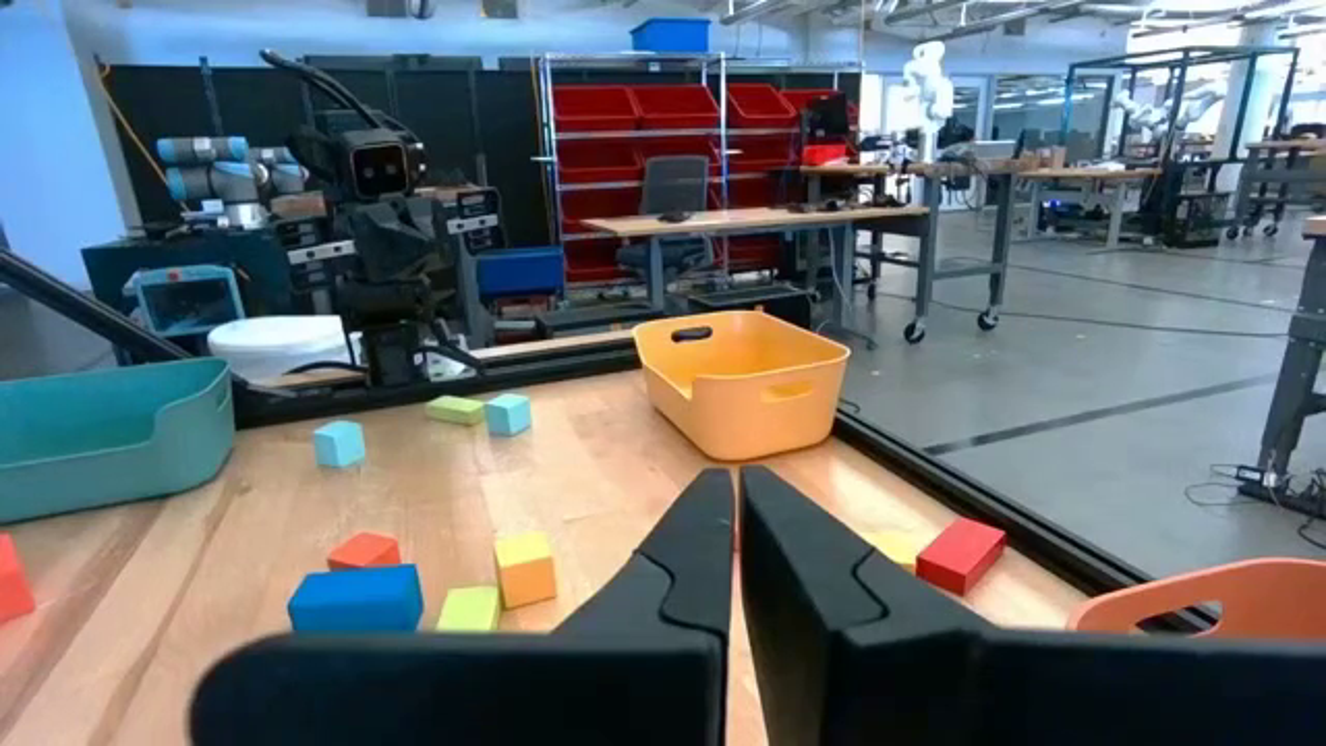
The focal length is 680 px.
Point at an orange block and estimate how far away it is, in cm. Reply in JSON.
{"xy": [369, 550], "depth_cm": 40.1}
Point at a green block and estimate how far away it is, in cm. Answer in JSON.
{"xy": [471, 608], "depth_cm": 36.5}
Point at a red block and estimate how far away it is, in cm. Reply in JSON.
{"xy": [964, 550], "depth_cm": 39.6}
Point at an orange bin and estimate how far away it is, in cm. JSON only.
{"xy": [757, 411], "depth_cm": 52.9}
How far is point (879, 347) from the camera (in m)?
3.55
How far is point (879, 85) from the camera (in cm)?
484.7
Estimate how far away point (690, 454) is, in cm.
57.3
